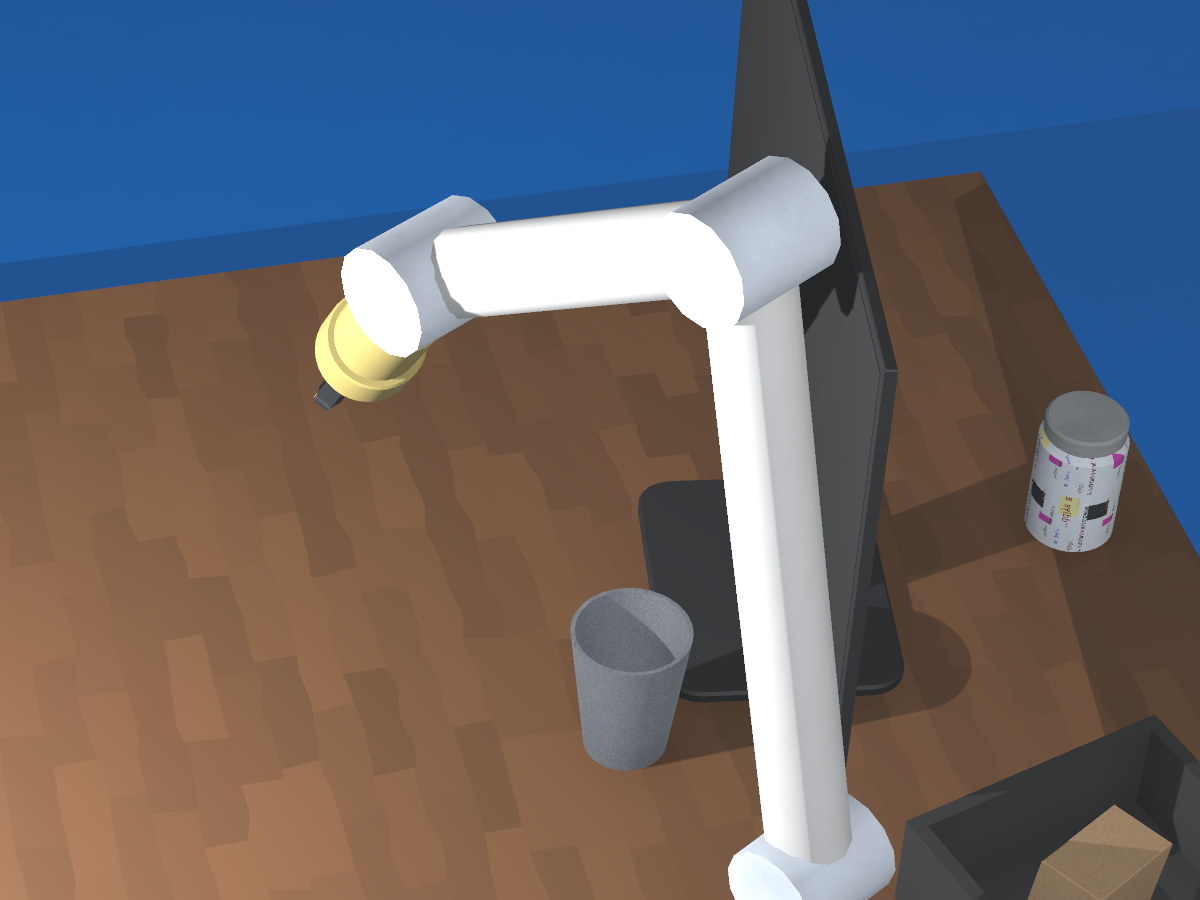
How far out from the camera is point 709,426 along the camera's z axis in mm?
2525

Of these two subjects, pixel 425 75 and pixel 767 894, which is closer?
pixel 767 894

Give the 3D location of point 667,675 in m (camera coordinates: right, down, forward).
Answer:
(0.044, 0.149, 2.192)

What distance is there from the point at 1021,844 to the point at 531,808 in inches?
12.88

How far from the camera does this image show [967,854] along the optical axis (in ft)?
7.154

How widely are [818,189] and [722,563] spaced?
681 millimetres

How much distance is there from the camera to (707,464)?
249.3 cm

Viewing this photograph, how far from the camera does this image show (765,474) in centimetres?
181.5

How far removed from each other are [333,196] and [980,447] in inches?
69.67

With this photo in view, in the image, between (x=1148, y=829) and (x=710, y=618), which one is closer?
(x=1148, y=829)

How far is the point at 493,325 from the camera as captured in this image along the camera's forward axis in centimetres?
260.3

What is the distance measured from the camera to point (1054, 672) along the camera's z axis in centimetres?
234.5

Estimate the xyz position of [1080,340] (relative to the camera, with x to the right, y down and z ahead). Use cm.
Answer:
(57.7, -13.1, 399.7)

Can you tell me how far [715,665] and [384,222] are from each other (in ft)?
6.144

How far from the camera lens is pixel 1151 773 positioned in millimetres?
2223

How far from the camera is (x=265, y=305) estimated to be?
2.610m

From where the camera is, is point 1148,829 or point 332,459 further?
point 332,459
